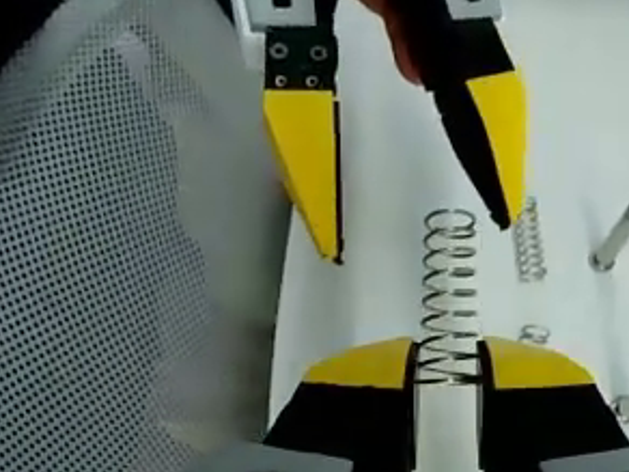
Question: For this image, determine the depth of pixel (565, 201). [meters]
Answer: About 0.262m.

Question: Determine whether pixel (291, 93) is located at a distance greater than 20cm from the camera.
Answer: No.

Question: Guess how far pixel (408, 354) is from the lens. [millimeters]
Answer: About 106mm.

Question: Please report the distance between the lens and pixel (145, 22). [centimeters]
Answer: About 22.4cm.

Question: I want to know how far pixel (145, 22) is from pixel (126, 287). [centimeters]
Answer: About 14.1cm.

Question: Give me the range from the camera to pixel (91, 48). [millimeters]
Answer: About 201mm.

